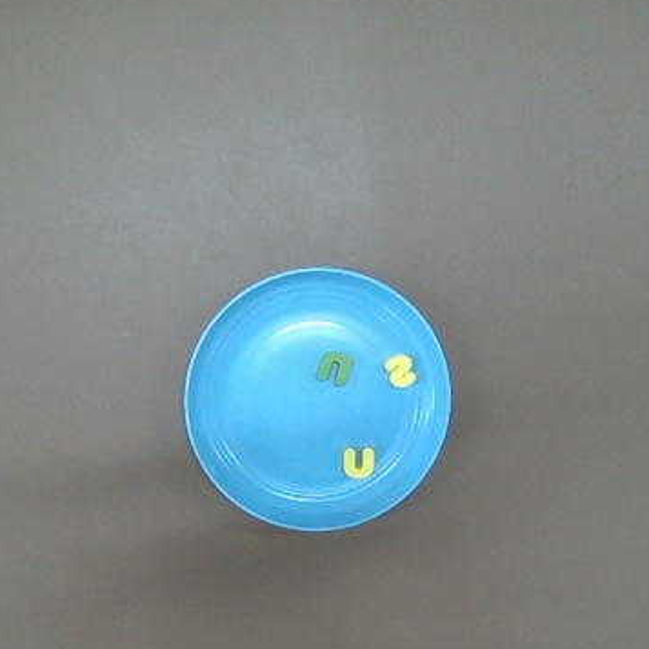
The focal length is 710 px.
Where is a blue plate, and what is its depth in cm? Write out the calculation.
Location: (317, 382)
Opposite edges: (224, 493), (411, 305)
Span in the image = √((411 - 224)² + (493 - 305)²) = 265 px
Actual span ≈ 19.7 cm
Distance = focal length × actual span / span in the image = 710 × 19.7 / 265 = 52.8 cm
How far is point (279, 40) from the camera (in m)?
0.50
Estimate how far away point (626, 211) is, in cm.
52.3
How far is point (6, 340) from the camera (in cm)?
53.4
